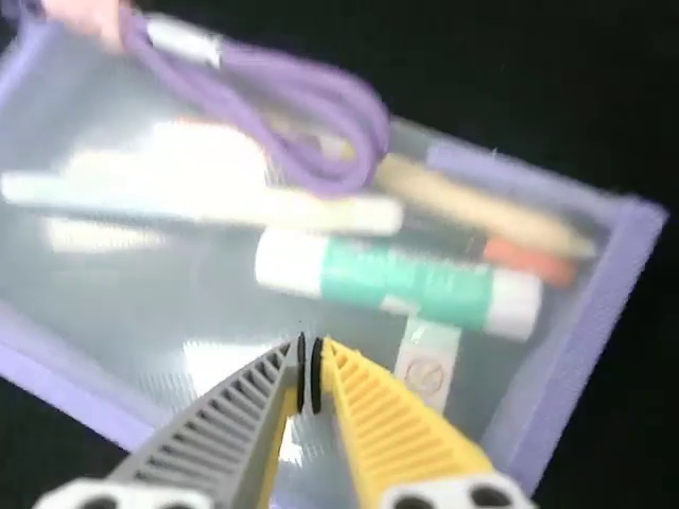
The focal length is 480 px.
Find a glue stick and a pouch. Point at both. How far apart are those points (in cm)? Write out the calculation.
Glue stick: pixel (398, 278), depth ≈ 16.5 cm
Pouch: pixel (594, 318), depth ≈ 14.8 cm
Offset in the image plane ≈ 5.8 cm
Depth offset = 16.5 − 14.8 = 1.7 cm
Straight-line distance = √(offset in the image plane² + depth offset²) = √(5.8² + 1.7²) = 6.0 cm
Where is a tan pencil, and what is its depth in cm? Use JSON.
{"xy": [477, 207], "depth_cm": 16.6}
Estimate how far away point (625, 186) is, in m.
0.158
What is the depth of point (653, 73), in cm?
16.4
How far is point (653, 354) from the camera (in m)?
0.150
